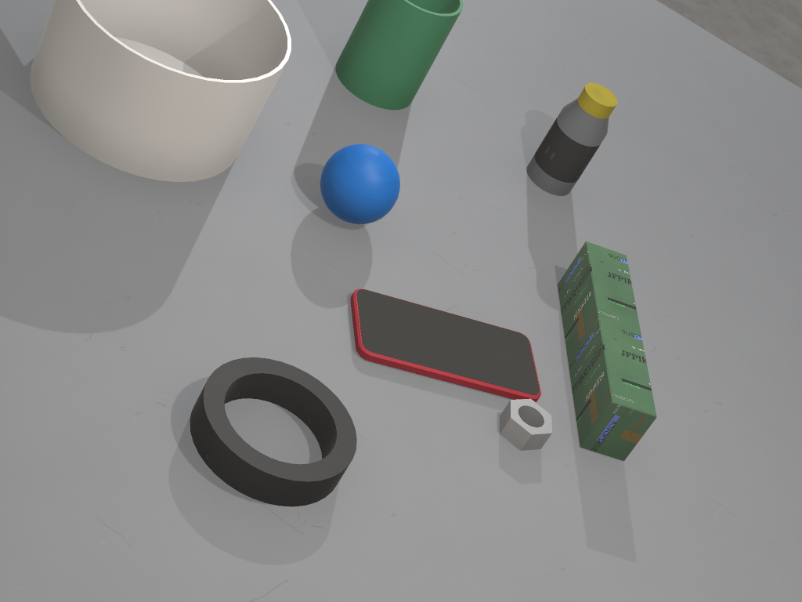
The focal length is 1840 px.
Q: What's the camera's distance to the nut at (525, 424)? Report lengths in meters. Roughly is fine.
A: 1.3 metres
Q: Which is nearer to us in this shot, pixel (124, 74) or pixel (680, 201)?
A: pixel (124, 74)
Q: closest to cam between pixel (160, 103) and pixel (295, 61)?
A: pixel (160, 103)
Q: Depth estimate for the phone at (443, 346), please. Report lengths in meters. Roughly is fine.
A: 1.3 metres
